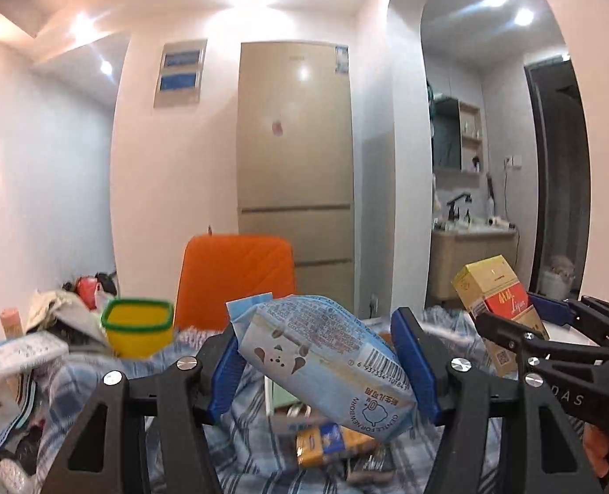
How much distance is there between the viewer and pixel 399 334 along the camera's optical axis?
0.338ft

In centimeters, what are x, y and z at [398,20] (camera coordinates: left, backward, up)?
(-53.9, -112.2, 136.0)

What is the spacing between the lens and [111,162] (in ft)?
4.60

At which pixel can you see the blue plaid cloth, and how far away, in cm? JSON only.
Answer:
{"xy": [251, 466], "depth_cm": 21.5}

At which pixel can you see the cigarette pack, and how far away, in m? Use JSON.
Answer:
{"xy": [493, 294], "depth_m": 0.158}

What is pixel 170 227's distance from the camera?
1.56m

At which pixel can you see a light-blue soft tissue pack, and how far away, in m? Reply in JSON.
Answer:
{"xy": [322, 351], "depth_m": 0.091}

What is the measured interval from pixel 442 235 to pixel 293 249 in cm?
86.8

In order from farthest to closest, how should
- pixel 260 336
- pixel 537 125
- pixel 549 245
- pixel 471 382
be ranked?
pixel 549 245, pixel 537 125, pixel 260 336, pixel 471 382

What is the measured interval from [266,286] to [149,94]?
1.59m

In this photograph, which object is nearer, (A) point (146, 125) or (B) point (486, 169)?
(A) point (146, 125)

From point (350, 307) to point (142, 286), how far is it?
1.36 metres

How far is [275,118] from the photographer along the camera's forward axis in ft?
3.53

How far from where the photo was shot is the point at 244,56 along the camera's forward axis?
993 mm

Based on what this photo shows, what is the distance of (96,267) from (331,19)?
3.57 meters

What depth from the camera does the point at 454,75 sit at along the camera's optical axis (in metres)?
1.71

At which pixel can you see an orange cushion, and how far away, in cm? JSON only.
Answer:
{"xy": [239, 276], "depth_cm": 74.6}

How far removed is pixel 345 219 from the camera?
121.2 centimetres

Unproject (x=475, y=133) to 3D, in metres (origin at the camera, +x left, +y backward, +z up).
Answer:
(-1.420, -1.781, 0.950)

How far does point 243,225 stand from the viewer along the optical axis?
1.14m

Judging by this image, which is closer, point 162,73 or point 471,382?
point 471,382
